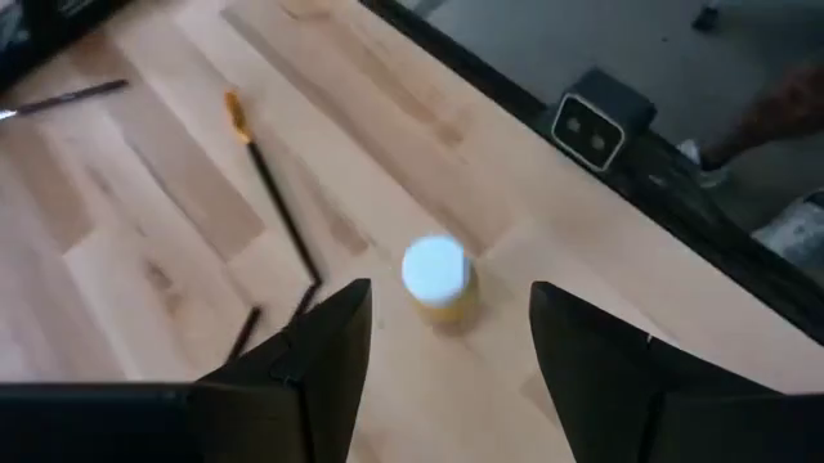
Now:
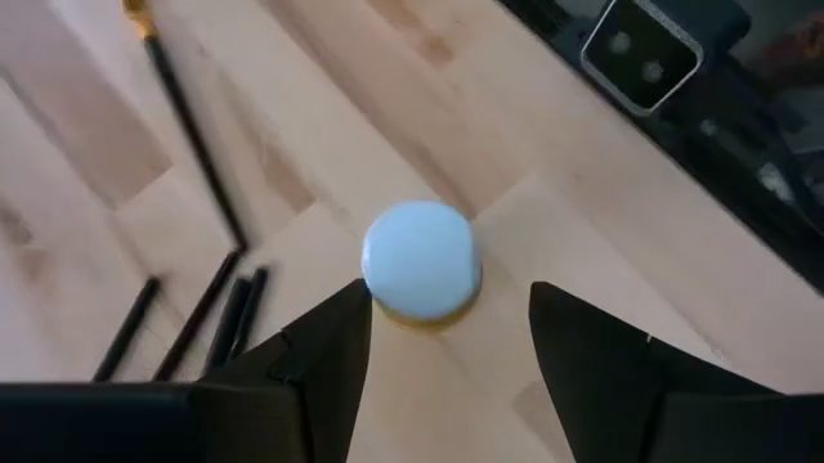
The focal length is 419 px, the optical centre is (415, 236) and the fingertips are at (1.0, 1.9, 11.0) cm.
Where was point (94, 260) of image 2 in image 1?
[214, 298]
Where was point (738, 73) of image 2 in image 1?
[652, 141]
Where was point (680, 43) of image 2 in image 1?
[609, 123]
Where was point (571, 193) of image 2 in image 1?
[553, 232]
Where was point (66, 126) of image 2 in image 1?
[193, 206]
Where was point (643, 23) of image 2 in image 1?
[583, 110]
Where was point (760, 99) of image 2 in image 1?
[669, 156]
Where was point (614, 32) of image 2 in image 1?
[569, 117]
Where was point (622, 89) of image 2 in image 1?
[582, 155]
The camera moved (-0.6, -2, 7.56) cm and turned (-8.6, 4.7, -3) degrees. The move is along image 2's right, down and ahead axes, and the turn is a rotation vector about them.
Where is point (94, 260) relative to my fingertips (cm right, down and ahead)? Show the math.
In image 1: (214, 298)
Lens distortion: small
With the camera's turn undone = (214, 298) rotated by (8.6, -4.7, 3) degrees = (171, 224)
Disparity in x = 171 - 94 = 77 px
Pixels from centre = 171 - 415 = -244 px
Depth = (focal length × move right - pixels from centre × move ahead) / disparity = (419 × (-0.6) - (-244) × 7.56) / 77 = (-251.4 - (-1844.64)) / 77 = 1593.24 / 77 = 20.7 cm
Right of the camera ≈ -16.1 cm
Down from the camera ≈ 1.2 cm
Offset = (right, down, depth) - fingertips = (-16.1, 1.2, 20.7) - (1.0, 1.9, 11.0) = (-17.1, -0.7, 9.7) cm
Is that point where the fingertips would close? no
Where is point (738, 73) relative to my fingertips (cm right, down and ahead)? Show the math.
In image 1: (652, 141)
Lens distortion: small
With the camera's turn undone = (652, 141) rotated by (8.6, -4.7, 3) degrees = (624, 90)
Disparity in x = 624 - 738 = -114 px
Pixels from centre = 624 - 415 = 209 px
Depth = (focal length × move right - pixels from centre × move ahead) / disparity = (419 × (-0.6) - 209 × 7.56) / (-114) = (-251.4 - 1580.04) / (-114) = -1831.44 / (-114) = 16.1 cm
Right of the camera ≈ 12.6 cm
Down from the camera ≈ -6.3 cm
Offset = (right, down, depth) - fingertips = (12.6, -6.3, 16.1) - (1.0, 1.9, 11.0) = (11.6, -8.2, 5.1) cm
Is that point where the fingertips would close? no
